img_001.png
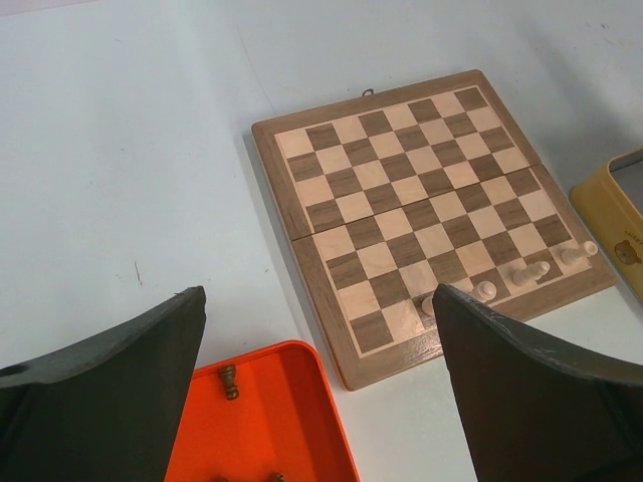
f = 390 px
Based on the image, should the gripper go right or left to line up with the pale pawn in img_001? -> right
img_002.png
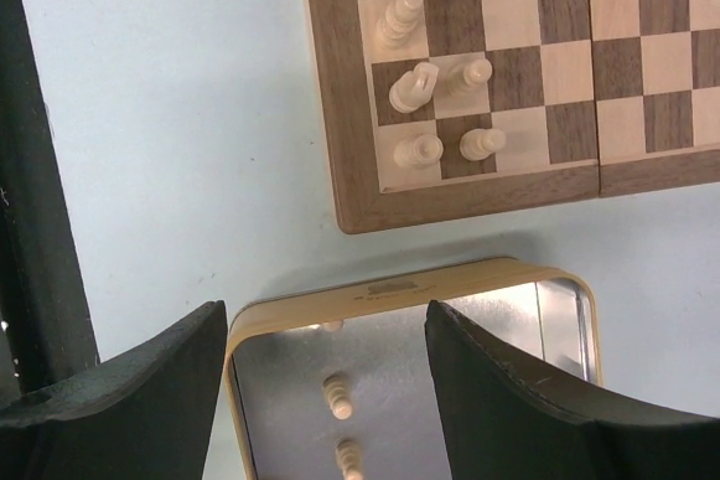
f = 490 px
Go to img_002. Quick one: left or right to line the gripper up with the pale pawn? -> right
